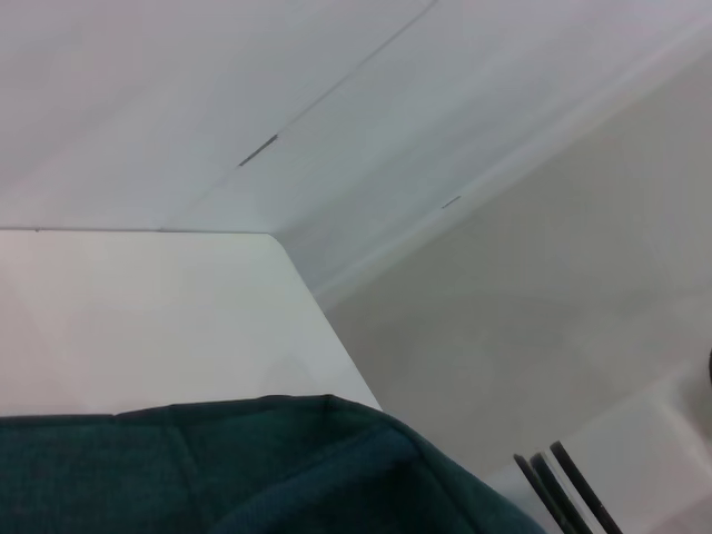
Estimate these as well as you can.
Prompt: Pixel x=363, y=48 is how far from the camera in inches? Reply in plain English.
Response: 20.3 inches, roughly.

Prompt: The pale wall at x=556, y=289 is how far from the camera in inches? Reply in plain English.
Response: 60.2 inches, roughly.

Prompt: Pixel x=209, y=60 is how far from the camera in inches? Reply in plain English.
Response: 16.7 inches, roughly.

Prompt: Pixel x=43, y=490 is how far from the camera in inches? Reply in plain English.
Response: 15.1 inches, roughly.

